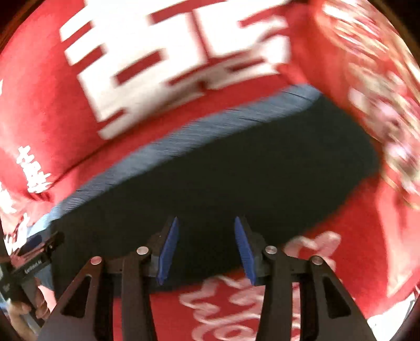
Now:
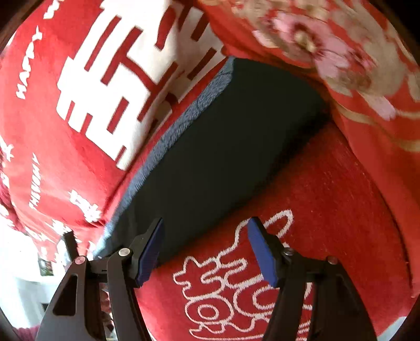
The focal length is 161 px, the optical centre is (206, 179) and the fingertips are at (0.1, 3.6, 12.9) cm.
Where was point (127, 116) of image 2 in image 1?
[151, 75]
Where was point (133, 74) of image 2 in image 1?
[189, 33]
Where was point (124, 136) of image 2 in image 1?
[132, 96]
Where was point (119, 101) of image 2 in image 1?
[154, 51]
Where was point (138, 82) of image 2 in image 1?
[192, 44]
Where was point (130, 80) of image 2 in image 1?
[183, 37]
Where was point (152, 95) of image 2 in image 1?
[203, 66]
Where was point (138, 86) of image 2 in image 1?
[190, 49]
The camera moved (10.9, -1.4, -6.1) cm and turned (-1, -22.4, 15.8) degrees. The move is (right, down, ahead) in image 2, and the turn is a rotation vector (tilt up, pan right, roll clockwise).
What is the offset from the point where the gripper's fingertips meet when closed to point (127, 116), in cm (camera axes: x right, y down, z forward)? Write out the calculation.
Match in image 1: (151, 75)
Lens distortion: significant, but it mostly cancels in the depth
With the camera's turn undone = (151, 75) rotated by (1, 22.4, -15.8) degrees = (191, 89)
Shift in x = 191 - 127 = 64 px
Pixels from centre = 191 - 206 = -15 px
Depth = (focal length * move right - pixels from centre * move ahead) / shift = (161 * 10.9 - (-15) * (-6.1)) / 64 = (1754.9 - 91.5) / 64 = 1663.4 / 64 = 26.0 cm
Right of the camera ~ -14.9 cm
Down from the camera ~ -11.7 cm
Offset = (right, down, depth) - fingertips = (-14.9, -11.7, 26.0) - (0.1, 3.6, 12.9) = (-15.0, -15.3, 13.1) cm
Is that point where the fingertips would close? no
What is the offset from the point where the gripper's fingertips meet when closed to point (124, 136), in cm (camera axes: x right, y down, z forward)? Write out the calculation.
Match in image 1: (132, 96)
Lens distortion: significant, but it mostly cancels in the depth
With the camera's turn undone = (132, 96) rotated by (1, 22.4, -15.8) degrees = (181, 115)
Shift in x = 181 - 124 = 57 px
Pixels from centre = 181 - 206 = -25 px
Depth = (focal length * move right - pixels from centre * move ahead) / shift = (161 * 10.9 - (-25) * (-6.1)) / 57 = (1754.9 - 152.5) / 57 = 1602.4 / 57 = 28.1 cm
Right of the camera ~ -16.4 cm
Down from the camera ~ -8.5 cm
Offset = (right, down, depth) - fingertips = (-16.4, -8.5, 28.1) - (0.1, 3.6, 12.9) = (-16.5, -12.1, 15.2) cm
Is that point where the fingertips would close? no
